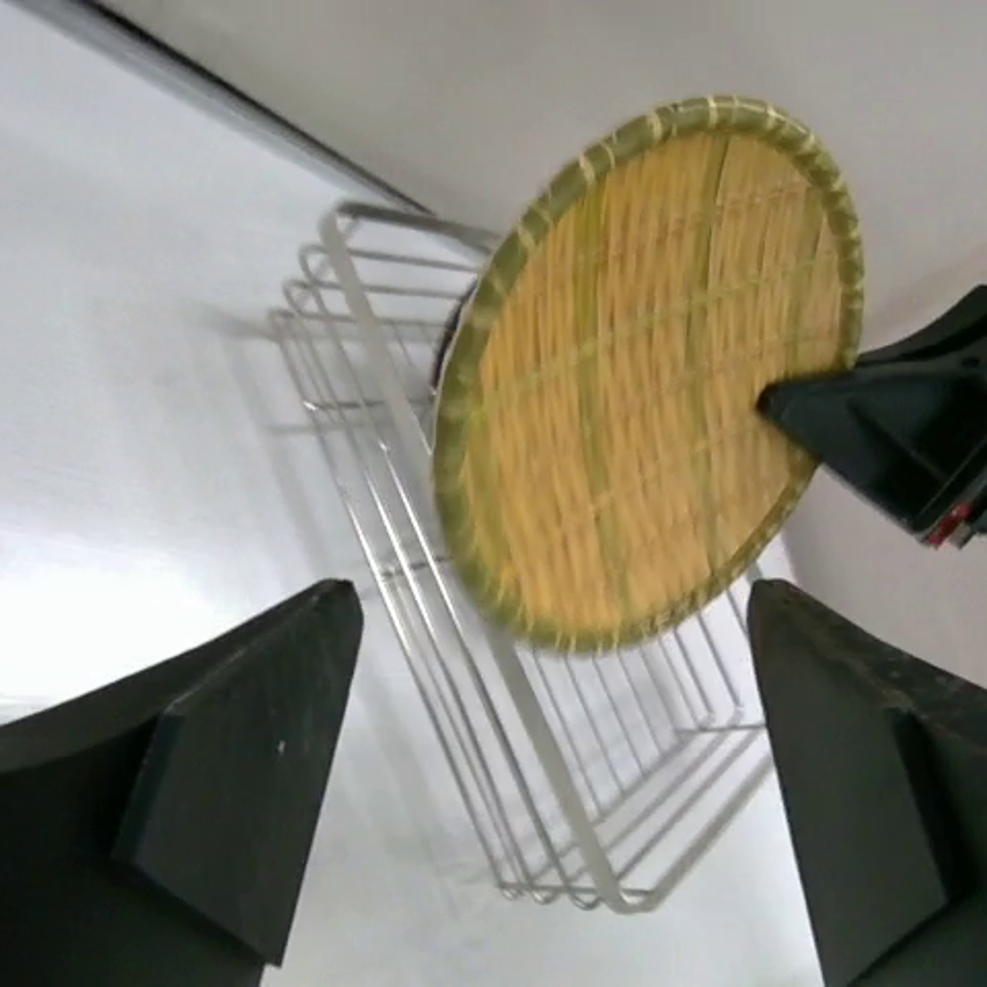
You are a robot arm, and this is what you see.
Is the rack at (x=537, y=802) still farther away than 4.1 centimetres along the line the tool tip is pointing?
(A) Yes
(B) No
(A) Yes
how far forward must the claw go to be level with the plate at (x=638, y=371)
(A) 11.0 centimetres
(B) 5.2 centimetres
(A) 11.0 centimetres
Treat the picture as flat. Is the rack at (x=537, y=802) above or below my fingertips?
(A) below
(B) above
(A) below
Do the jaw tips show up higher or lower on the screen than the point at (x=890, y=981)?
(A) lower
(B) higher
(B) higher
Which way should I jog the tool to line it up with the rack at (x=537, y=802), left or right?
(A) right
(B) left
(B) left
